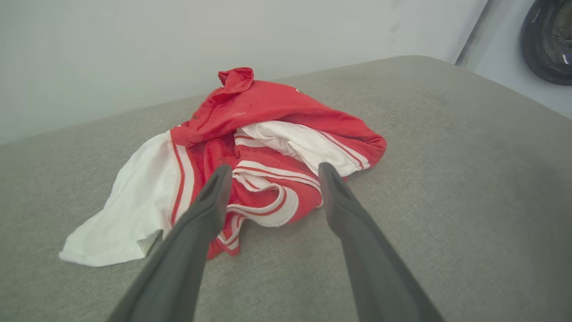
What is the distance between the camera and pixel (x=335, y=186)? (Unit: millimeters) 88 millimeters.
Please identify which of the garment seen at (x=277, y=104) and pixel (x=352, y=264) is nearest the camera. Pixel (x=352, y=264).
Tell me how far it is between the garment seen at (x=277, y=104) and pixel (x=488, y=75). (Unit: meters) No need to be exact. 1.26 meters.
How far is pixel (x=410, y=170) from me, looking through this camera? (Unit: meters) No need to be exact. 0.25 meters.
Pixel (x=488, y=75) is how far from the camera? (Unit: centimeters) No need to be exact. 99 centimeters.
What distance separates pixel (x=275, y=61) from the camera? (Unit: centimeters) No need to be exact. 61 centimeters.
